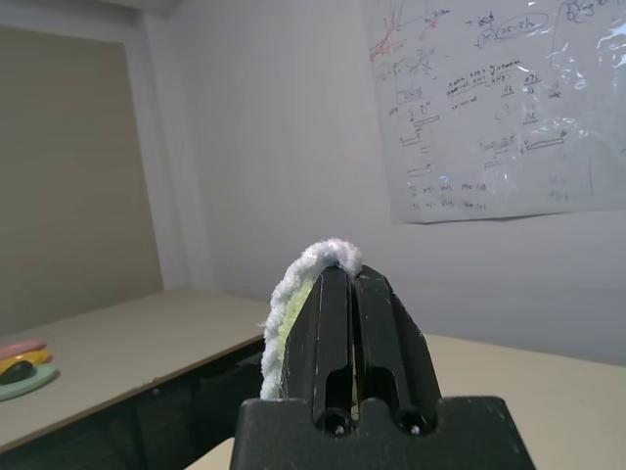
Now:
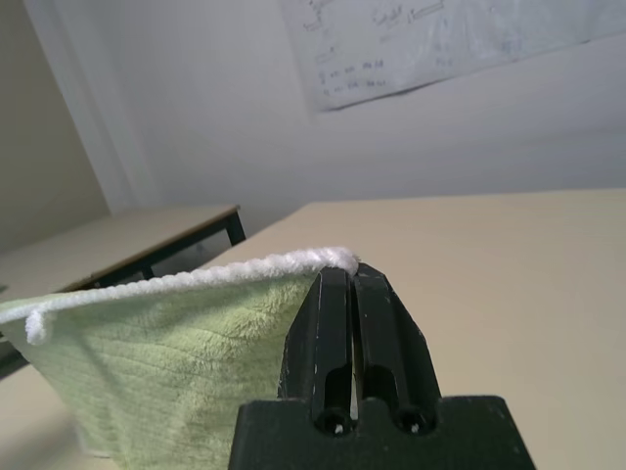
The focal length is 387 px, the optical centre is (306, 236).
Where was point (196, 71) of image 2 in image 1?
[277, 166]
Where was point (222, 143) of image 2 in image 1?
[292, 237]
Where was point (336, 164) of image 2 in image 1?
[418, 279]
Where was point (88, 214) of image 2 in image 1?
[143, 287]
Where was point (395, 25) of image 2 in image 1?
[504, 152]
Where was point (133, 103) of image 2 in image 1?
[207, 185]
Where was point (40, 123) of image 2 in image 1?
[119, 195]
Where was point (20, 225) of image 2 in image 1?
[78, 292]
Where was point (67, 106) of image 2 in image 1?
[146, 181]
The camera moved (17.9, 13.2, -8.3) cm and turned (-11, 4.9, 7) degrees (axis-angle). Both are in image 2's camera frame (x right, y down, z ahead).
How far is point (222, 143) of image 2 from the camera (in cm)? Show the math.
Same point in image 1: (292, 237)
Lens distortion: small
Corrected for the turn = (292, 237) rotated by (11, -4.9, -7) degrees = (254, 166)
Parallax in x = 254 - 222 = 32 px
Pixels from centre = 254 - 306 = -52 px
Depth = (focal length * move right - pixels from centre * move ahead) / parallax = (387 * 17.9 - (-52) * (-8.3)) / 32 = (6927.3 - 431.6) / 32 = 6495.7 / 32 = 203.0 cm
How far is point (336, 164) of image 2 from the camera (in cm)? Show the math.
Same point in image 1: (418, 279)
Lens distortion: small
Corrected for the turn = (418, 279) rotated by (11, -4.9, -7) degrees = (383, 193)
Parallax in x = 383 - 336 = 47 px
Pixels from centre = 383 - 306 = 77 px
Depth = (focal length * move right - pixels from centre * move ahead) / parallax = (387 * 17.9 - 77 * (-8.3)) / 47 = (6927.3 - (-639.1)) / 47 = 7566.4 / 47 = 161.0 cm
